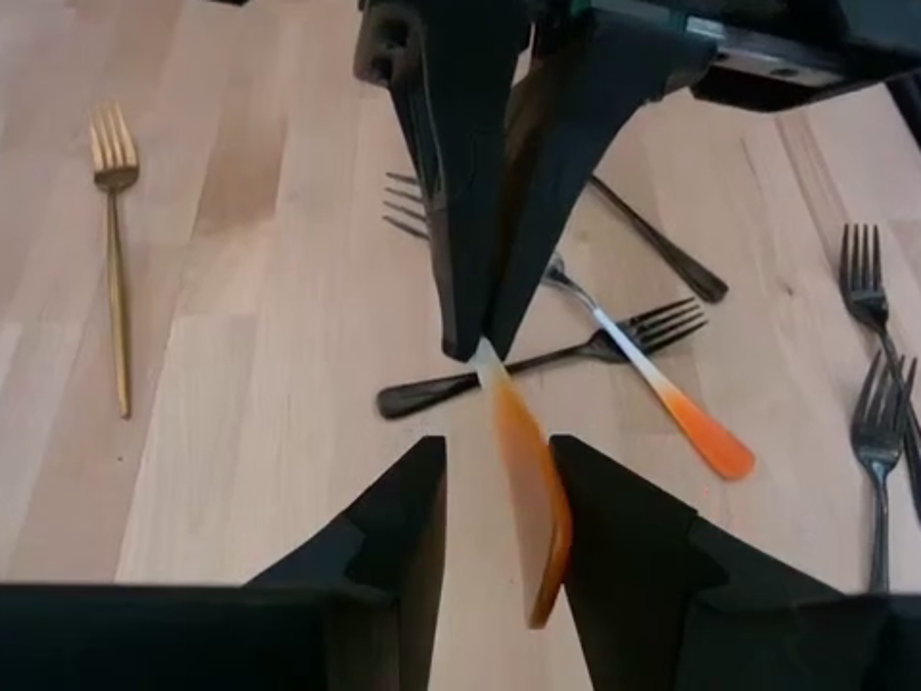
How far must the arm move sideways so the gripper is aligned with the gold fork at (114, 152)?

220 millimeters to the left

What distance along the pointing axis separates the jaws from the gold fork at (114, 152)?

about 321 millimeters

How far is the gold fork at (114, 152) displaced vertically from the end effector's aim, in the end effector frame?

41 millimeters up

